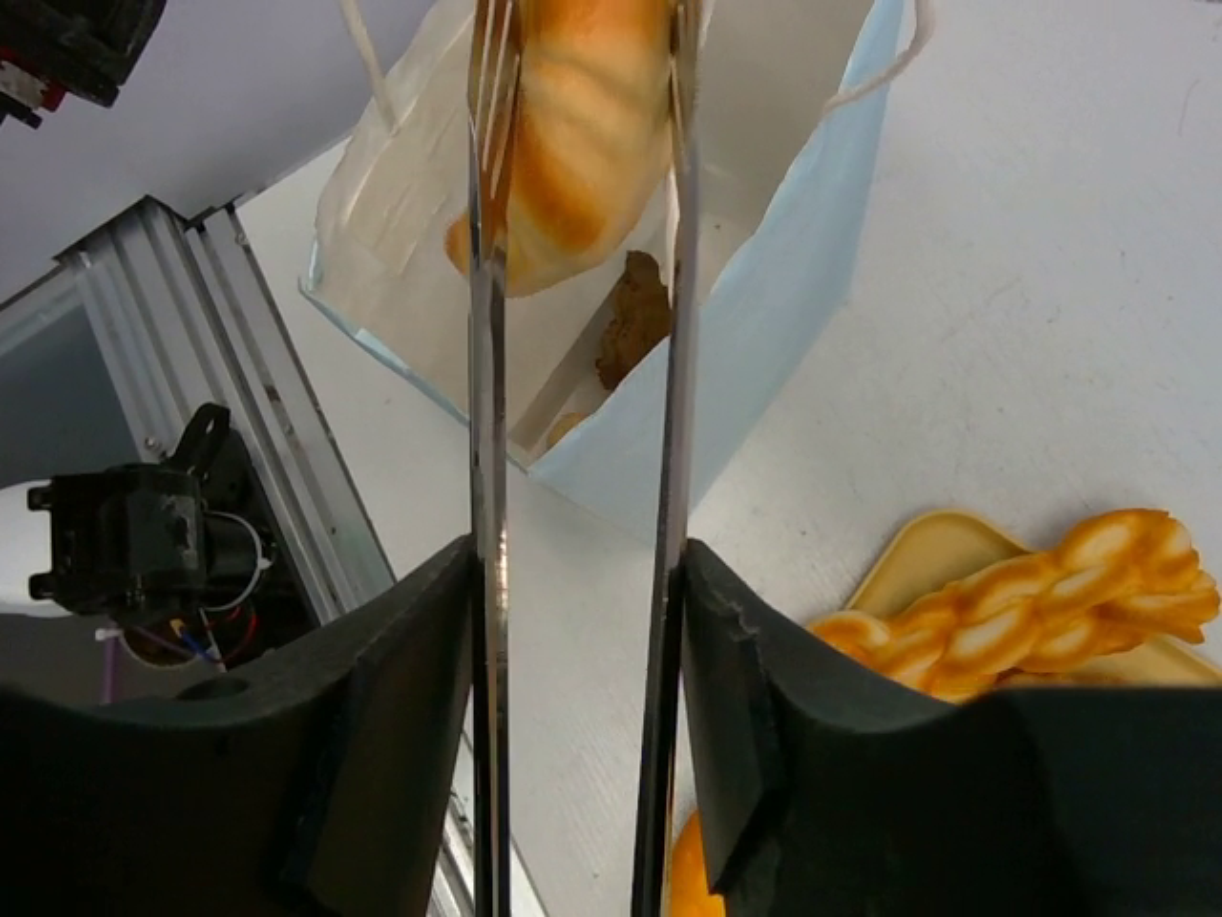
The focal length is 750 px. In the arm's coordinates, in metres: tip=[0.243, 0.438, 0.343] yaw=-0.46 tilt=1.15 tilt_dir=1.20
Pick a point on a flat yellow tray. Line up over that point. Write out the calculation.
Flat yellow tray: at (883, 558)
Going straight down, the gripper lands at: (705, 627)
Gap right in the image ≈ 0.105 m
Gap up in the image ≈ 0.039 m
Image right, in the arm's axes = (cos(yaw), sin(yaw)) = (cos(-0.46), sin(-0.46)) = (0.896, -0.444)
Image up, in the arm's axes = (-sin(yaw), cos(yaw)) = (0.444, 0.896)
Move = gap right × image right + gap up × image up = 0.105 × (0.896, -0.444) + 0.039 × (0.444, 0.896) = (0.111, -0.012) m
Goal = tip + move = (0.243, 0.438) + (0.111, -0.012) = (0.354, 0.426) m
Length of the move = √(0.111² + (-0.012)²) = 0.112 m
Lined up to begin with (within 0.02 m)? 0.112 ≥ 0.02, so no
